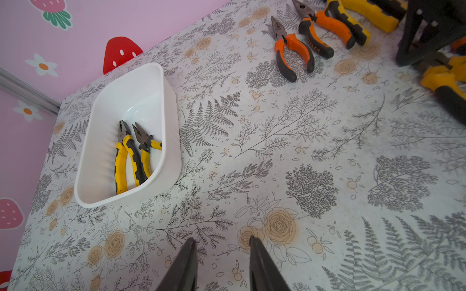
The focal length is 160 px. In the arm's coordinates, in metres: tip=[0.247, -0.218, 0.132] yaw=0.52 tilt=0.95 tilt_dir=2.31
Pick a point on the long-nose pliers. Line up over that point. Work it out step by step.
Long-nose pliers: at (296, 45)
Where the gripper would land: (256, 239)
Error right in the image ≈ 0.093 m
Error up in the image ≈ 0.277 m
Image right, in the arm's axes = (cos(yaw), sin(yaw)) = (cos(0.52), sin(0.52)) = (0.868, 0.497)
Image up, in the arm's axes = (-sin(yaw), cos(yaw)) = (-0.497, 0.868)
Move = error right × image right + error up × image up = 0.093 × (0.868, 0.497) + 0.277 × (-0.497, 0.868) = (-0.057, 0.287) m
New position = tip + move = (0.247, -0.218) + (-0.057, 0.287) = (0.190, 0.069) m
Distance to move = √((-0.057)² + 0.287²) = 0.293 m
Lined up to begin with (within 0.02 m)? 0.293 ≥ 0.02, so no
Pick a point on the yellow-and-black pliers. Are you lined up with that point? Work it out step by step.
Yellow-and-black pliers: at (146, 140)
Where the gripper would land: (256, 239)
Error right in the image ≈ -0.191 m
Error up in the image ≈ 0.153 m
Image right, in the arm's axes = (cos(yaw), sin(yaw)) = (cos(0.52), sin(0.52)) = (0.868, 0.497)
Image up, in the arm's axes = (-sin(yaw), cos(yaw)) = (-0.497, 0.868)
Move = error right × image right + error up × image up = -0.191 × (0.868, 0.497) + 0.153 × (-0.497, 0.868) = (-0.242, 0.038) m
New position = tip + move = (0.247, -0.218) + (-0.242, 0.038) = (0.005, -0.180) m
Distance to move = √((-0.242)² + 0.038²) = 0.245 m
Lined up (within 0.02 m)? 0.245 ≥ 0.02, so no
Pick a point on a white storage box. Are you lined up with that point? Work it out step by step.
White storage box: at (138, 98)
Where the gripper would land: (256, 239)
Error right in the image ≈ -0.236 m
Error up in the image ≈ 0.257 m
Image right, in the arm's axes = (cos(yaw), sin(yaw)) = (cos(0.52), sin(0.52)) = (0.868, 0.497)
Image up, in the arm's axes = (-sin(yaw), cos(yaw)) = (-0.497, 0.868)
Move = error right × image right + error up × image up = -0.236 × (0.868, 0.497) + 0.257 × (-0.497, 0.868) = (-0.333, 0.106) m
New position = tip + move = (0.247, -0.218) + (-0.333, 0.106) = (-0.086, -0.112) m
Distance to move = √((-0.333)² + 0.106²) = 0.349 m
Lined up (within 0.02 m)? 0.349 ≥ 0.02, so no
